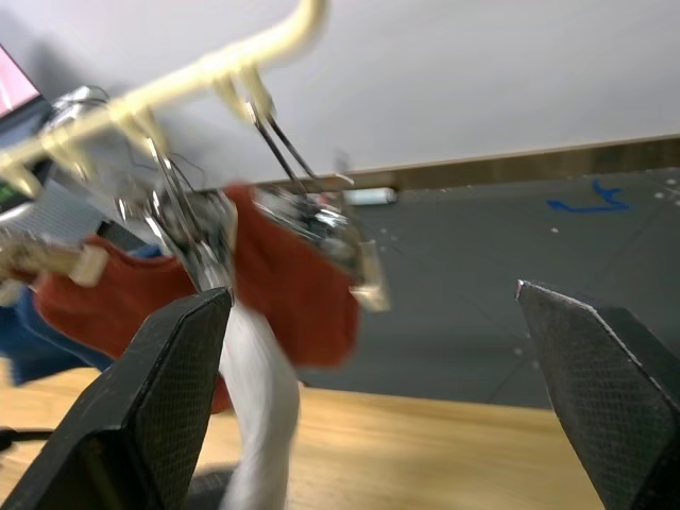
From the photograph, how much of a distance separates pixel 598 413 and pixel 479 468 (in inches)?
9.50

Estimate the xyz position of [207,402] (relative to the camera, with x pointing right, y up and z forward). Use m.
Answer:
(-0.028, -0.032, 0.088)

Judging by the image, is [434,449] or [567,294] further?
[434,449]

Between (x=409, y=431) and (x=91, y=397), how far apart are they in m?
0.285

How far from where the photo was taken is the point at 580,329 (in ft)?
0.258

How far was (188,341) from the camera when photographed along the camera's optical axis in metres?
0.076

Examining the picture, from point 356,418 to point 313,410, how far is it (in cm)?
3.9

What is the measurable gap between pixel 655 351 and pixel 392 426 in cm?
27.5

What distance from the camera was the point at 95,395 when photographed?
0.062m

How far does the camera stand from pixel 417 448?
0.986 feet

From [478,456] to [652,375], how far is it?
255 mm

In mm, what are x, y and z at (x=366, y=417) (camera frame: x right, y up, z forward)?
(20, -130, 327)

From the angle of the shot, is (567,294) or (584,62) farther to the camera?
(584,62)

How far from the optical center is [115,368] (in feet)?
0.221

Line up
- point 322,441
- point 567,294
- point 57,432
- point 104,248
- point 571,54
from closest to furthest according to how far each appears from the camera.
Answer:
1. point 57,432
2. point 567,294
3. point 104,248
4. point 322,441
5. point 571,54

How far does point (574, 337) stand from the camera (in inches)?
3.16

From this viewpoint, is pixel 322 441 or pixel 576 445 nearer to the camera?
pixel 576 445

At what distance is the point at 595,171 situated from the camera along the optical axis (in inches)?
42.35

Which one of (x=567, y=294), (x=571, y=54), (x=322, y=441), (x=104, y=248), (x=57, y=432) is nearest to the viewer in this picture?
(x=57, y=432)

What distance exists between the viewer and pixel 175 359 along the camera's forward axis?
71 millimetres

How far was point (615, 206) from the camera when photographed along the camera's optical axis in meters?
1.010

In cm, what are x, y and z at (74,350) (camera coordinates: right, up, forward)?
(-17.1, -6.2, 26.3)

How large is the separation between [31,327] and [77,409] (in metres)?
0.239
